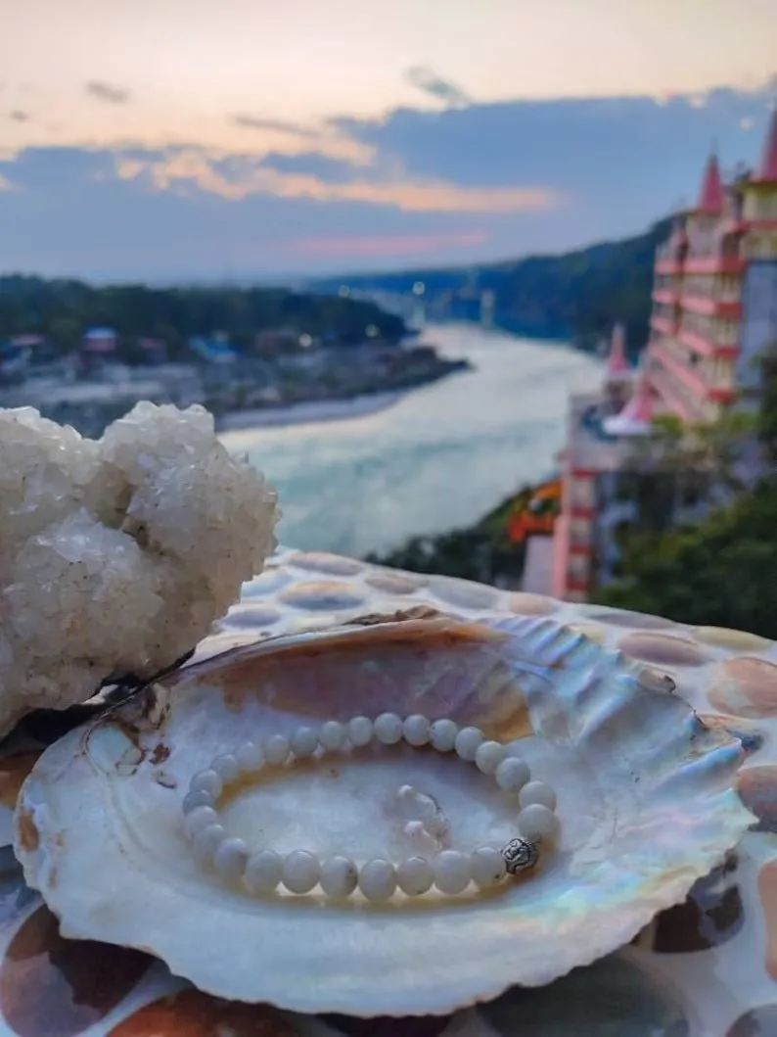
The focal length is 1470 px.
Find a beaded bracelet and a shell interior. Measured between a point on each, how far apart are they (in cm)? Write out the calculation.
Beaded bracelet: at (378, 868), depth ≈ 27.0 cm
Shell interior: at (347, 800), depth ≈ 28.9 cm
Offset in the image plane ≈ 1.1 cm
Depth offset = 28.9 - 27.0 = 1.9 cm
Straight-line distance = √(offset in the image plane² + depth offset²) = √(1.1² + 1.9²) = 2.2 cm
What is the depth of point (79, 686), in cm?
30.1
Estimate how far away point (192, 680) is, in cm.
30.2
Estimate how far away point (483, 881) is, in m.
0.27
